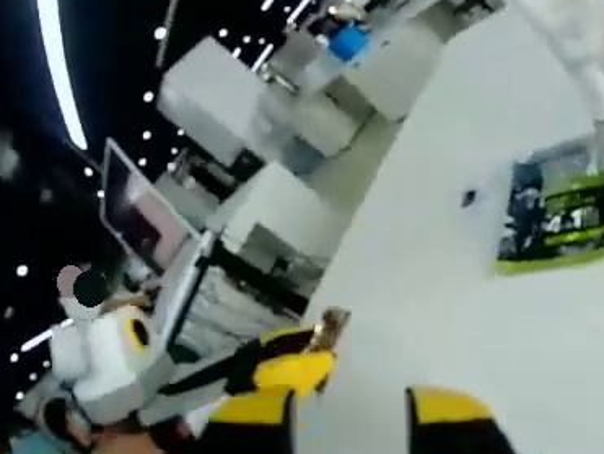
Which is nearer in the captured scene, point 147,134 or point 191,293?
point 191,293

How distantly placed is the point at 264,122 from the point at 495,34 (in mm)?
3961

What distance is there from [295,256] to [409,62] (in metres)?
1.700

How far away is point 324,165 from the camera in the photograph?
4.011 metres

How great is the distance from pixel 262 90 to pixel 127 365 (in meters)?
4.758

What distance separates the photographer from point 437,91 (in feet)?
2.167

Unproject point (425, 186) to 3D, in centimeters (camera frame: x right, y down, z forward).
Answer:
(17.5, -5.9, 46.1)

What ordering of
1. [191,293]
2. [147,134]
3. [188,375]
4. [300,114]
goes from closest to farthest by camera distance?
[188,375], [191,293], [300,114], [147,134]

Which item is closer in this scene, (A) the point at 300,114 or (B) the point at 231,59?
(A) the point at 300,114

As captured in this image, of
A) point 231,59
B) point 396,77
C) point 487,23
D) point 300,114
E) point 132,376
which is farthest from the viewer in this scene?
point 231,59

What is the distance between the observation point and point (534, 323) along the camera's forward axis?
0.203 metres

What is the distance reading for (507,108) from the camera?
1.315ft

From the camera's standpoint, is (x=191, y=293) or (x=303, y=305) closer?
(x=191, y=293)

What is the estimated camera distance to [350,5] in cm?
446.0

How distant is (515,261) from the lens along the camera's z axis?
252 millimetres

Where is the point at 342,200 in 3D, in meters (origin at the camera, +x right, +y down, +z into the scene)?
(0.337, -0.219, 2.831)

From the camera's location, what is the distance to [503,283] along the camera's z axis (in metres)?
0.251

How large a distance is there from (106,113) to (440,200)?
4589 millimetres

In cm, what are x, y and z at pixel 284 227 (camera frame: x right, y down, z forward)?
(-10.6, 0.0, 200.5)

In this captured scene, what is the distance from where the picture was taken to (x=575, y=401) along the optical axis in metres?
0.139

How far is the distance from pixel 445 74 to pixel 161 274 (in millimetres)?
811

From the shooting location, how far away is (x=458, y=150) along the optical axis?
44.8cm

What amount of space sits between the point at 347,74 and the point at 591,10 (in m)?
2.868
